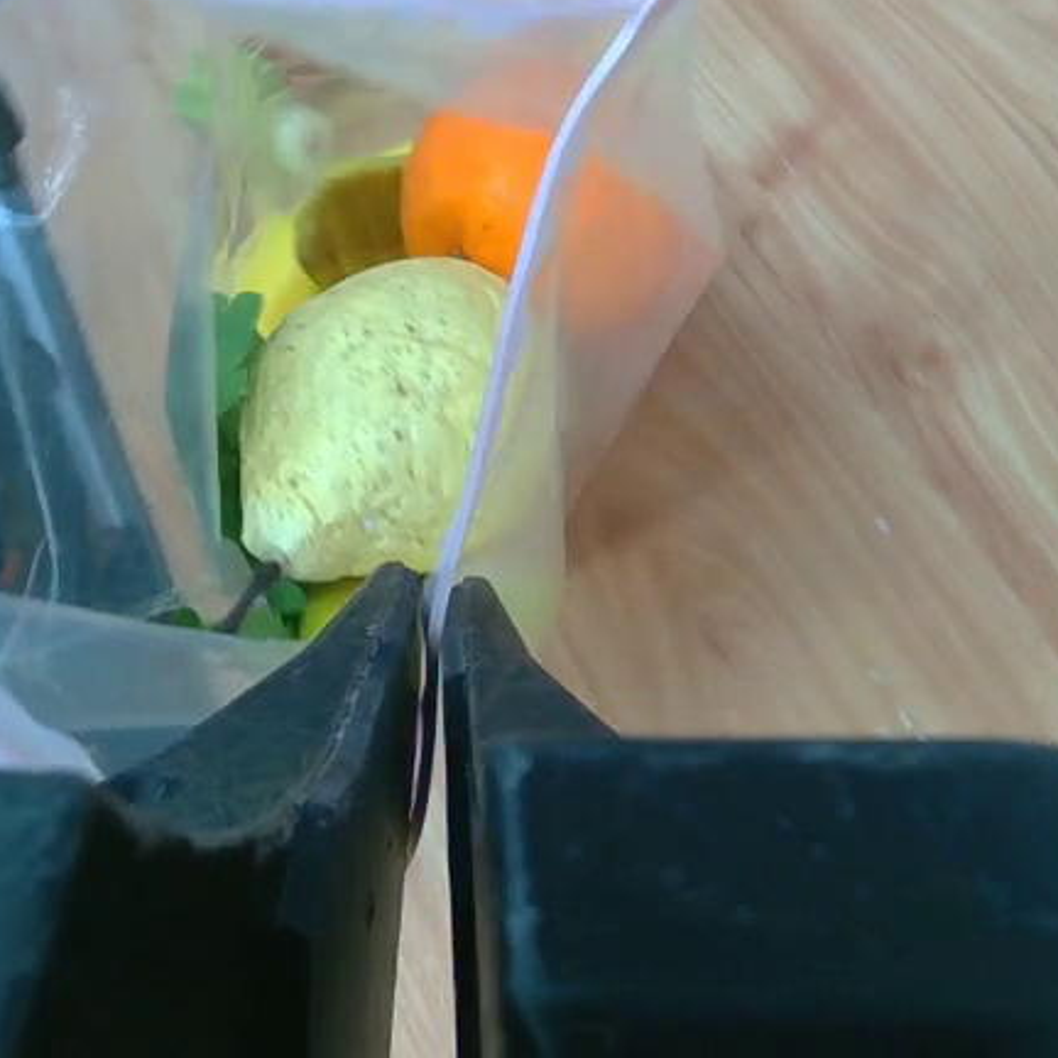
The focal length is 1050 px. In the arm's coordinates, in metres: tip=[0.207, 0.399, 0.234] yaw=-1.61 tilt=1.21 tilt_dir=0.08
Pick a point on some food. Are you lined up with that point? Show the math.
Food: at (371, 373)
Where the gripper would land if lowered vertically: (652, 714)
Error right in the image ≈ -0.029 m
Error up in the image ≈ 0.054 m
Image right, in the arm's axes = (cos(yaw), sin(yaw)) = (cos(-1.61), sin(-1.61)) = (-0.039, -0.999)
Image up, in the arm's axes = (-sin(yaw), cos(yaw)) = (0.999, -0.039)
Move = error right × image right + error up × image up = -0.029 × (-0.039, -0.999) + 0.054 × (0.999, -0.039) = (0.055, 0.027) m
Goal = tip + move = (0.207, 0.399) + (0.055, 0.027) = (0.262, 0.426) m
Length of the move = √(0.055² + 0.027²) = 0.061 m
Lined up (within 0.02 m)? 0.061 ≥ 0.02, so no
